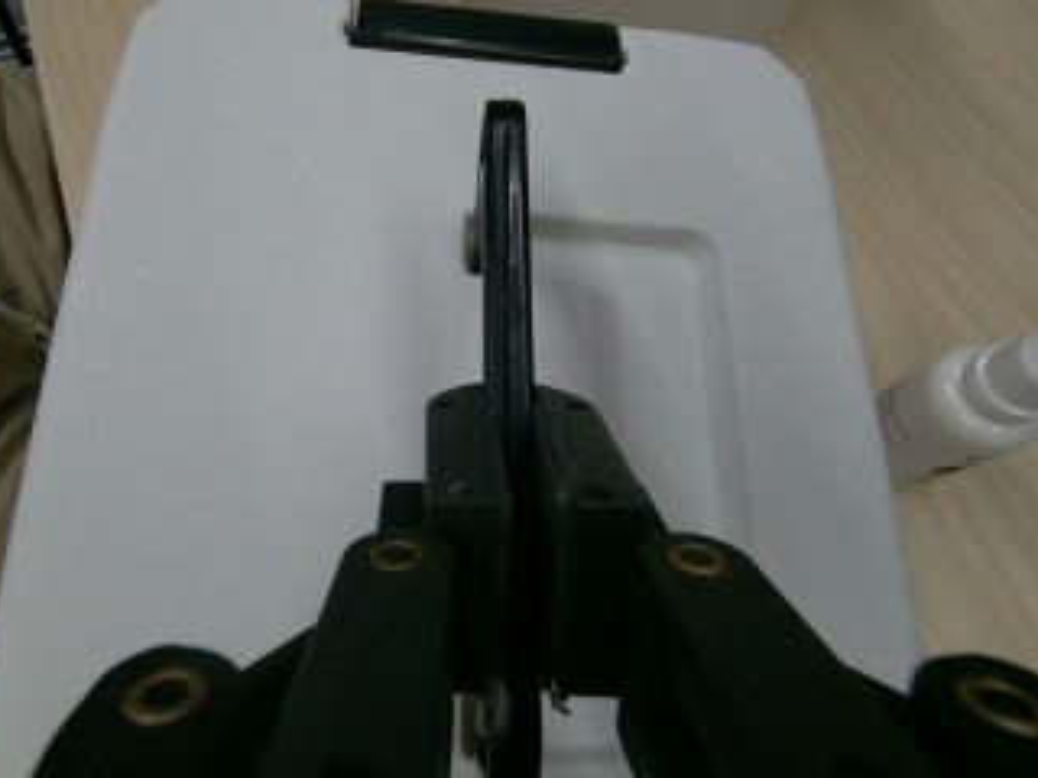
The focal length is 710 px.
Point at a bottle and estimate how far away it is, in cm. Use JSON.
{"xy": [968, 410], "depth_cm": 18.3}
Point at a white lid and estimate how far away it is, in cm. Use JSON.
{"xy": [1033, 367], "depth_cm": 16.4}
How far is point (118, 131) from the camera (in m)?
0.175
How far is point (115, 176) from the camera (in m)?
0.172
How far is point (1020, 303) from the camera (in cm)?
24.9
